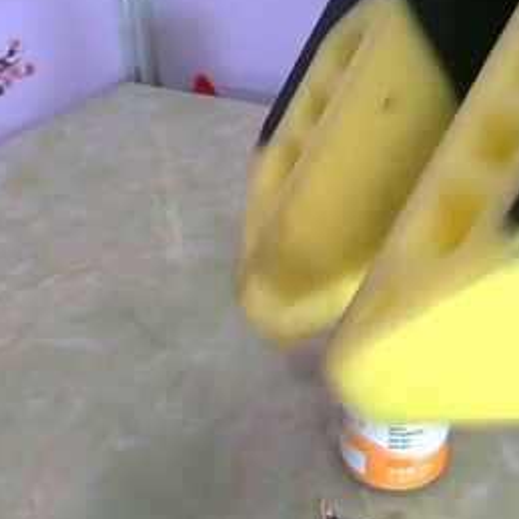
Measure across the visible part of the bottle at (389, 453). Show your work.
True size ≈ 4.9 cm
Opposite edges: (339, 447), (445, 461)
Size in pixels = √((445 - 339)² + (461 - 447)²) = 107 px
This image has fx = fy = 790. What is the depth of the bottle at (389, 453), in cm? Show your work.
Depth = focal length · true size / size in pixels = 790 · 4.9 / 107 = 36.2 cm
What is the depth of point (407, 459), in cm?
35.5
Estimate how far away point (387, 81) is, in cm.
14.0
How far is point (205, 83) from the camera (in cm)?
89.9
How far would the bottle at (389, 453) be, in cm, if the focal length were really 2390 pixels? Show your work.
Depth = focal length · true size / size in pixels = 2390 · 4.9 / 107 = 109.4 cm
